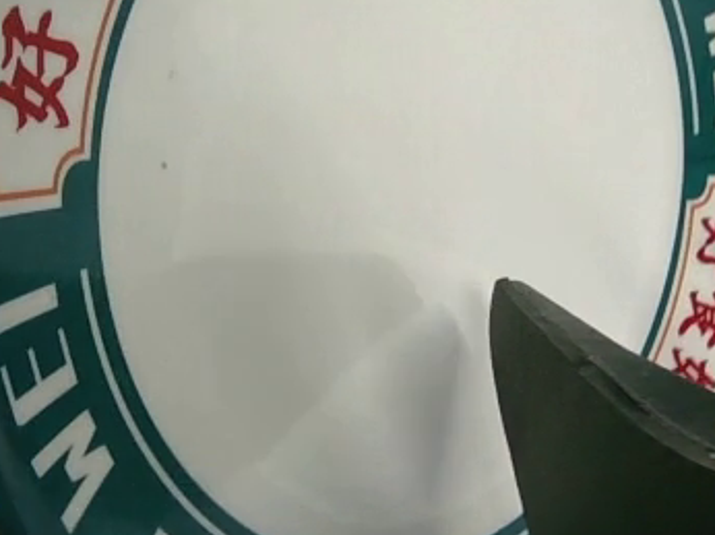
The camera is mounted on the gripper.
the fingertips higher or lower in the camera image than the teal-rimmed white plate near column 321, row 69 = lower
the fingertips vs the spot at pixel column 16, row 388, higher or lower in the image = higher
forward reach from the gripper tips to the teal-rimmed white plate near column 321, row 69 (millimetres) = 25
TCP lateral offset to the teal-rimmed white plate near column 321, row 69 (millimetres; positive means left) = -6
